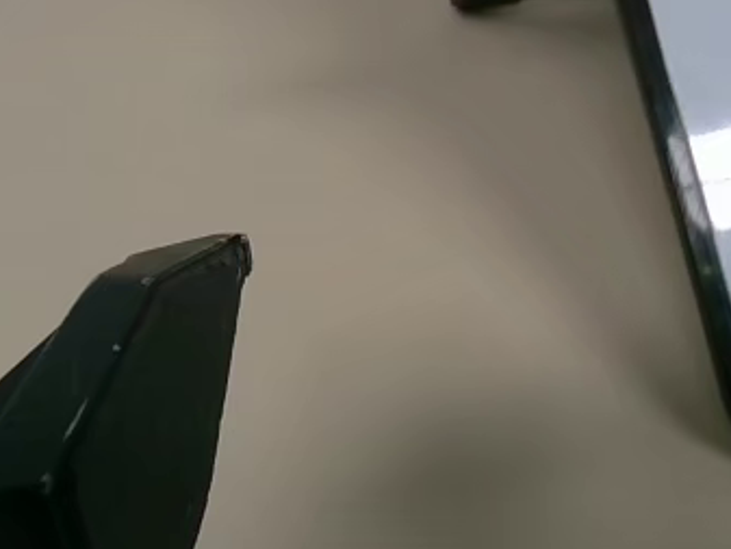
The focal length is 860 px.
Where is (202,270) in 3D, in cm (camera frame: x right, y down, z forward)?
(-1.6, -0.1, 8.9)

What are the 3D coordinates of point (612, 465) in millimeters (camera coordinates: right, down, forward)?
(42, 33, 146)

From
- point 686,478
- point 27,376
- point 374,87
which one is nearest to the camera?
point 27,376

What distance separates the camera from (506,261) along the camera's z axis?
18.3 cm

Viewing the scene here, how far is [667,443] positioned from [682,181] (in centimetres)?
4.6

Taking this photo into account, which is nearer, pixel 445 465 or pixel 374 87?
pixel 445 465

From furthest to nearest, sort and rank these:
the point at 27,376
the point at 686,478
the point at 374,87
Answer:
the point at 374,87 > the point at 686,478 > the point at 27,376

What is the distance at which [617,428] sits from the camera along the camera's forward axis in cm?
15.2

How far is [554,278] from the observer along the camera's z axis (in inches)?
7.02

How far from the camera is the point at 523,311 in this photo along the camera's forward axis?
173 mm

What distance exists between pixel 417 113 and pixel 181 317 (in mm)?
153

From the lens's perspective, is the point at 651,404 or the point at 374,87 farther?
the point at 374,87

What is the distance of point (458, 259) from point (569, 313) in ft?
0.090

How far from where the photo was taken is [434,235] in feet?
0.627

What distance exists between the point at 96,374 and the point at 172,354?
0.012 metres

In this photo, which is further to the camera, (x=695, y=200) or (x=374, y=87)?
(x=374, y=87)

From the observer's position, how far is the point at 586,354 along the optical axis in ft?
0.537

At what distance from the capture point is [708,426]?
15.0cm

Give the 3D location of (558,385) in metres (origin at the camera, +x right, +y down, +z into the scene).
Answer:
(0.036, 0.021, 0.160)

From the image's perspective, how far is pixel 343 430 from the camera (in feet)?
0.507

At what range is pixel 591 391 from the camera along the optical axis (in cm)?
15.8

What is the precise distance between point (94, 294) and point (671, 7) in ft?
0.384

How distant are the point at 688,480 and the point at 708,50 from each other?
76 millimetres
